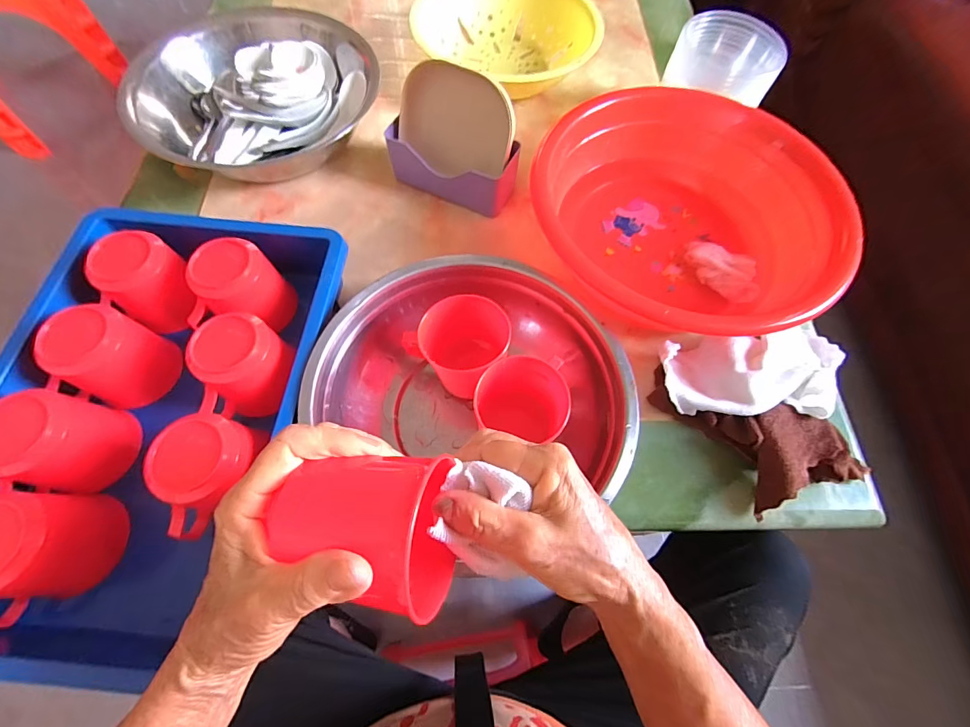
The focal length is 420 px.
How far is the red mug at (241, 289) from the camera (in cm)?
38.9
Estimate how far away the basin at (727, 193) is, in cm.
44.3
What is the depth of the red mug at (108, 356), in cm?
36.1
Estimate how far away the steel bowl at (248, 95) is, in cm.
49.6
